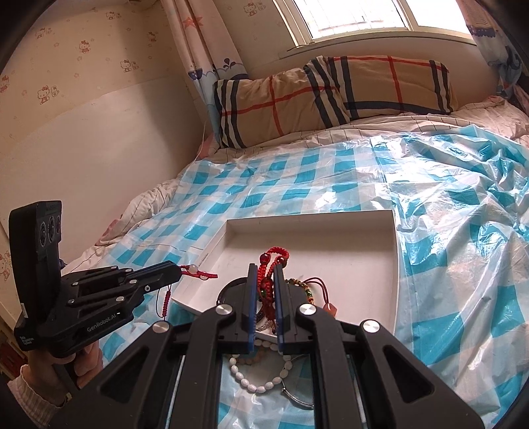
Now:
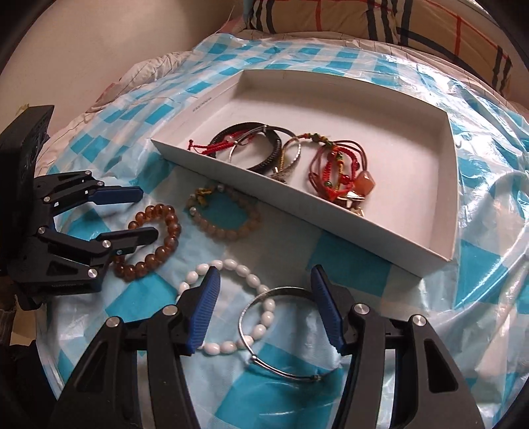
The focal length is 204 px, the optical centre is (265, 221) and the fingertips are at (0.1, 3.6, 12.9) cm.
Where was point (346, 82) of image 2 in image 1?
[308, 218]
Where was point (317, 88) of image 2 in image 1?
[287, 227]
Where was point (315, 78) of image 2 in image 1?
[283, 219]
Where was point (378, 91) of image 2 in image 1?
[335, 216]
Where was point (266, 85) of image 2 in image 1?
[247, 231]
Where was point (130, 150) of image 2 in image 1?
[153, 301]
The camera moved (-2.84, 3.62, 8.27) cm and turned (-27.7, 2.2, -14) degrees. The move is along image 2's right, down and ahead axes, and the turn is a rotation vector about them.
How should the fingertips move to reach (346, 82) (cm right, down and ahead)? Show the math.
In image 1: (308, 218)
Lens distortion: too large to triangulate
Depth by eye ≈ 18.7 cm
Right of the camera ≈ 9.6 cm
Down from the camera ≈ -16.5 cm
Offset = (right, down, depth) − fingertips = (9.6, -16.5, 18.7) − (0.1, 3.6, 12.9) = (9.5, -20.1, 5.8) cm
Is that point where the fingertips would close? no
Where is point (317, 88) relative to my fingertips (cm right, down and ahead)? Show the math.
In image 1: (287, 227)
Lens distortion: too large to triangulate
Depth by eye ≈ 21.4 cm
Right of the camera ≈ 6.7 cm
Down from the camera ≈ -17.0 cm
Offset = (right, down, depth) − fingertips = (6.7, -17.0, 21.4) − (0.1, 3.6, 12.9) = (6.6, -20.6, 8.5) cm
Is that point where the fingertips would close? no
